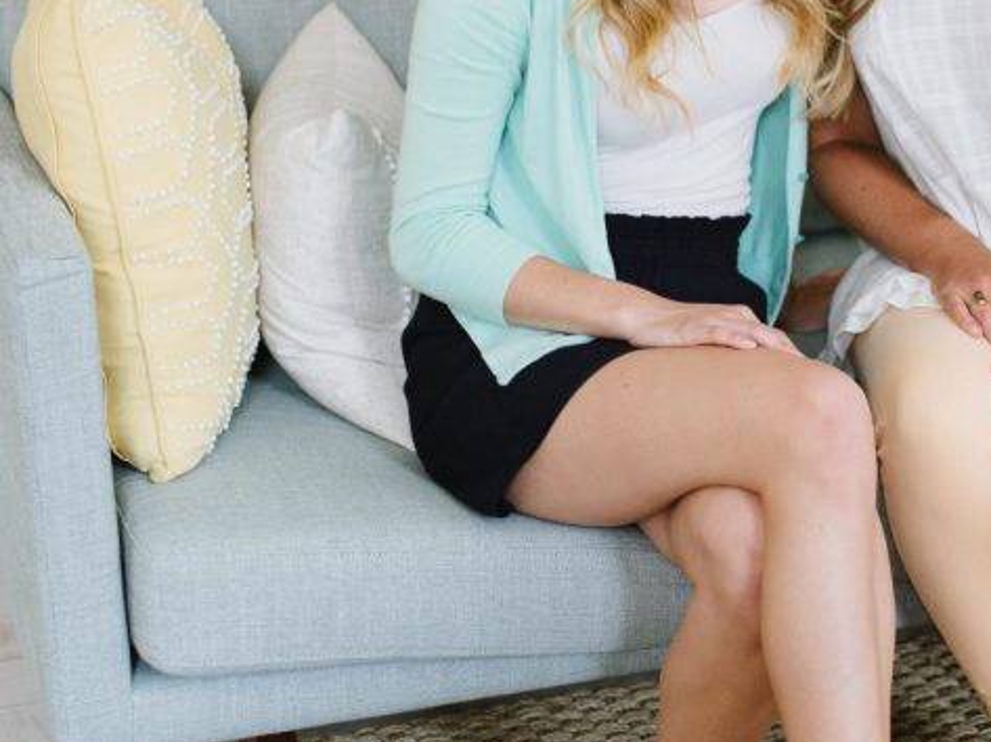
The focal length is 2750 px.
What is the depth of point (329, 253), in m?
2.340
